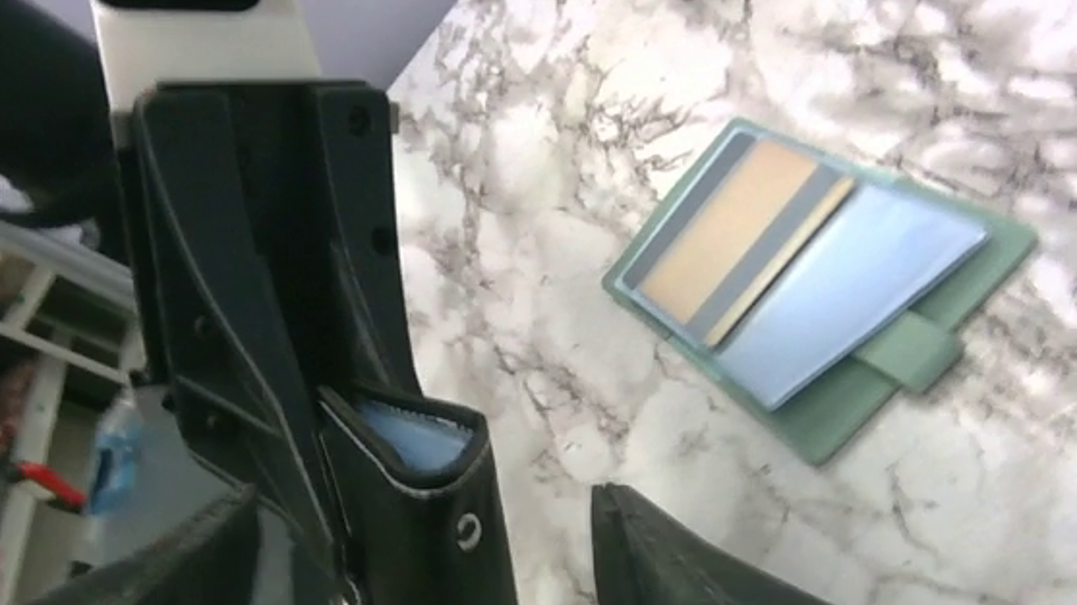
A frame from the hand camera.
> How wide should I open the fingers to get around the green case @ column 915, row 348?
Approx. 10.4 cm
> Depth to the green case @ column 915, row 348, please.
Approx. 25.3 cm
